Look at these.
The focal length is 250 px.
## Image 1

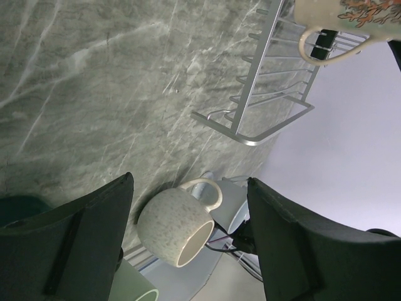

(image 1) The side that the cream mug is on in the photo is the right.
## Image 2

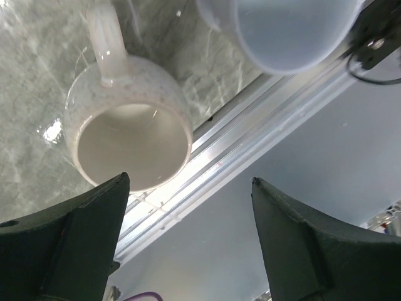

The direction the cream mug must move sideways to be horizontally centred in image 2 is right.
